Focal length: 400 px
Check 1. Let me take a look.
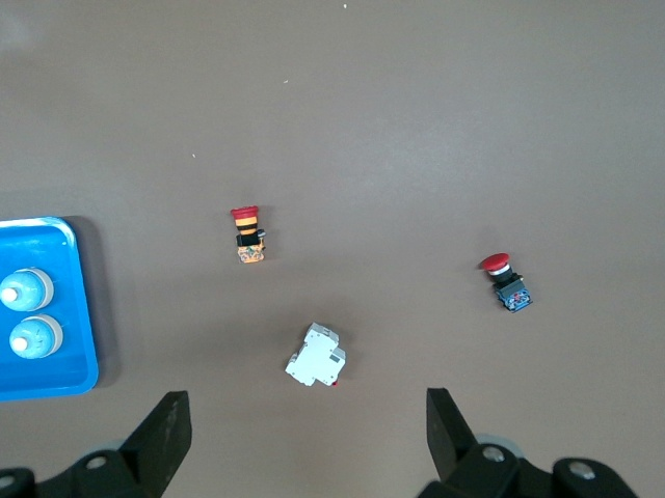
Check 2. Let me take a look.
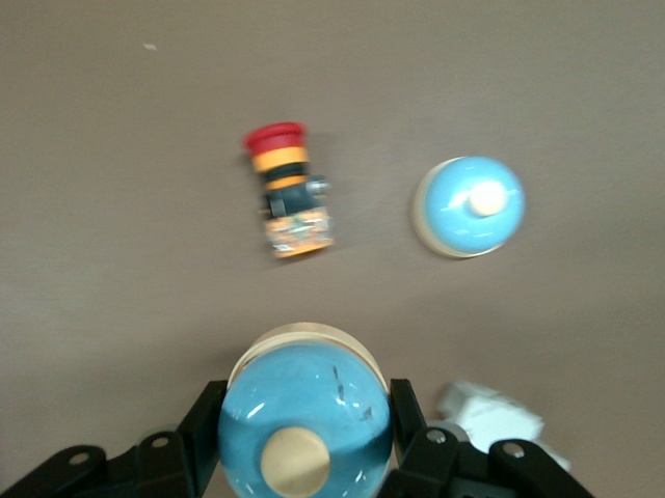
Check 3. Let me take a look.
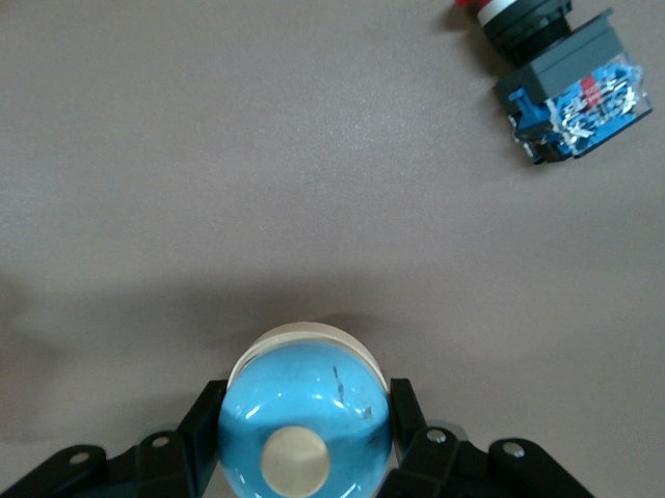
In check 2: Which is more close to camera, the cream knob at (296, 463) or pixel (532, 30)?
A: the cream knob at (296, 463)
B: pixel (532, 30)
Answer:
A
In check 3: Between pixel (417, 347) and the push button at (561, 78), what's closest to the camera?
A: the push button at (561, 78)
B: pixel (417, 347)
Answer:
A
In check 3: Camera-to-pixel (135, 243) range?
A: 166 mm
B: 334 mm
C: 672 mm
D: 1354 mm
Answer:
A
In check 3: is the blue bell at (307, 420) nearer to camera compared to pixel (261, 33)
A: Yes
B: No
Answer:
A
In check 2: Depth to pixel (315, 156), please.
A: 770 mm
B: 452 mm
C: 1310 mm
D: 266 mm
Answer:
D
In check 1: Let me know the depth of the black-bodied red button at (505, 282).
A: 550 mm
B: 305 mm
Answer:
A
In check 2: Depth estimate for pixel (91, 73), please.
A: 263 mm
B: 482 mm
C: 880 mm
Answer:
A
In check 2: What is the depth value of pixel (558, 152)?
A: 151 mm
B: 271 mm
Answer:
B
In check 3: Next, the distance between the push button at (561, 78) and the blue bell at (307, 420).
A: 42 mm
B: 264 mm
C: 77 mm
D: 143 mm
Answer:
D
